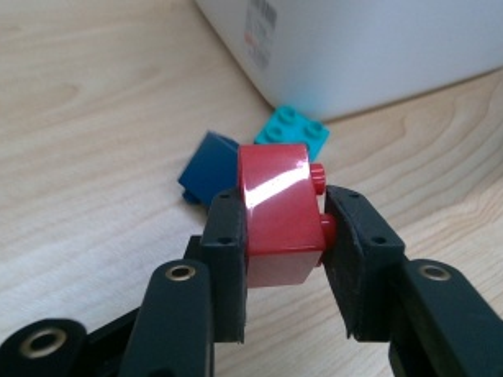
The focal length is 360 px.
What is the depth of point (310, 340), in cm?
15.3
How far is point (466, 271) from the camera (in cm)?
18.4
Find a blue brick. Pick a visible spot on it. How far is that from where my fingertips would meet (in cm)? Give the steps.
Where the fingertips would meet: at (281, 220), depth: about 11.4 cm
Blue brick: at (290, 128), depth: about 18.9 cm
Forward = object depth - fingertip depth = 18.9 - 11.4 = 7.5 cm
Right of the fingertips: about 1.2 cm
Down from the fingertips: about -4.4 cm
Straight-line distance = sqrt(forward^2 + right^2 + down^2) = sqrt(7.5^2 + 1.2^2 + (-4.4)^2) = 8.8 cm
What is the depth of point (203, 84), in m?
0.223
